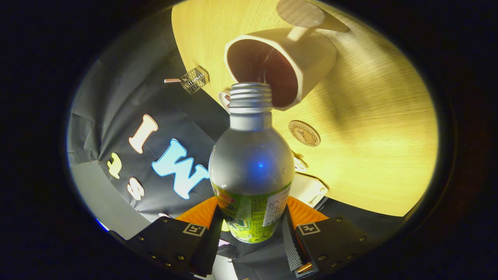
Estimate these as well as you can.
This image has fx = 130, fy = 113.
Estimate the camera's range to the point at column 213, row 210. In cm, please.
I'd estimate 10.4 centimetres.
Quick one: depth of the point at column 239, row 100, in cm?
It's 7.5 centimetres away.
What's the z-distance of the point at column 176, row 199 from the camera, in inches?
I'd say 27.7 inches.
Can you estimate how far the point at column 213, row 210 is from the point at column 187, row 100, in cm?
About 82.3 centimetres, straight-line.
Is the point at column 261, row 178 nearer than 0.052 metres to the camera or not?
nope
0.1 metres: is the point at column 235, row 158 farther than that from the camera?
nope
